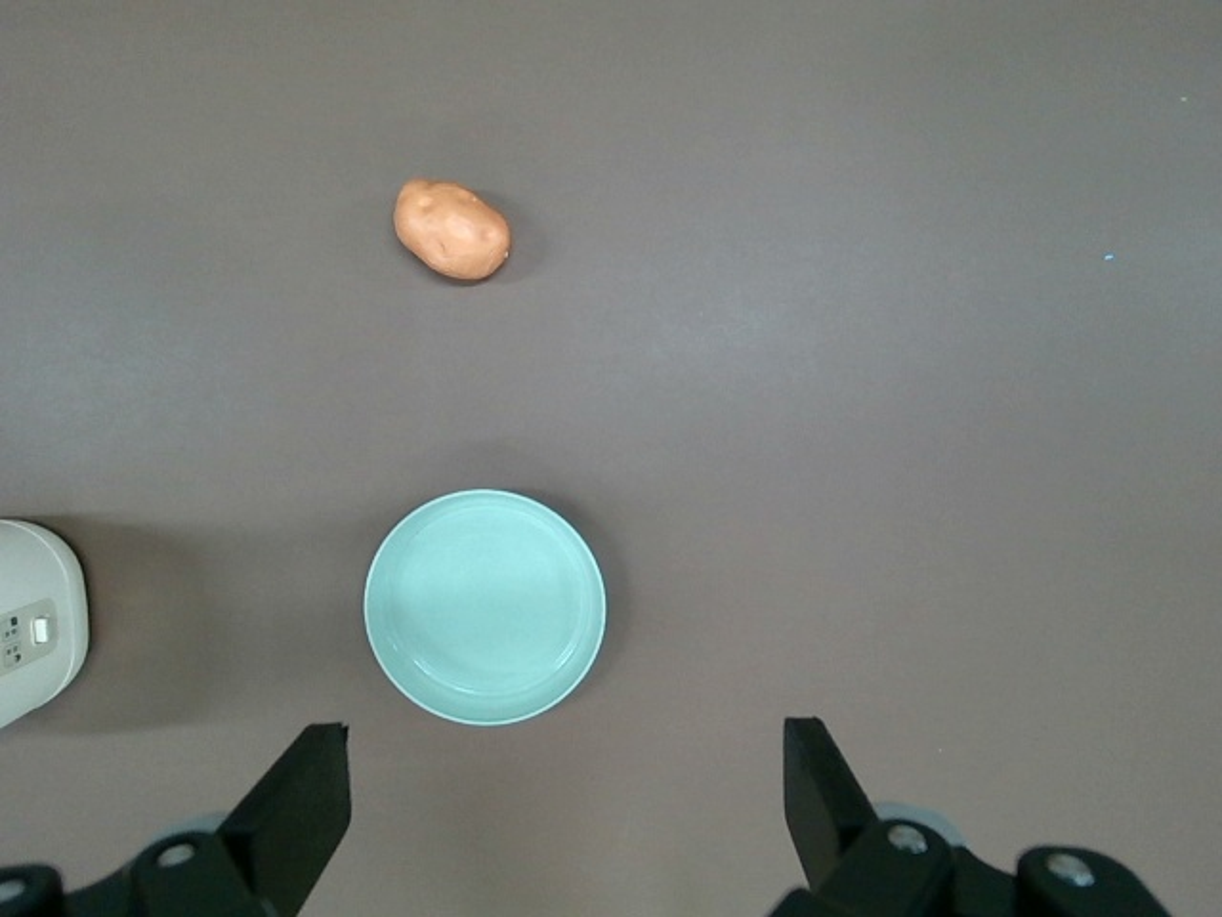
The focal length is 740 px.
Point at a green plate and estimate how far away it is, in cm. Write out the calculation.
Position in the image: (487, 604)
Edge pixels: (363, 607), (606, 607)
Apparent size = 606 − 363 = 243 px
Actual size ≈ 19.9 cm
Distance from the camera = focal length × actual size / apparent size = 740 × 19.9 / 243 = 60.6 cm
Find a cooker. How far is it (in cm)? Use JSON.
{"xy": [39, 612], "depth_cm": 55.3}
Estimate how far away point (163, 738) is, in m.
0.634
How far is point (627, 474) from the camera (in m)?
0.623
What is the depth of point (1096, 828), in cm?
65.8
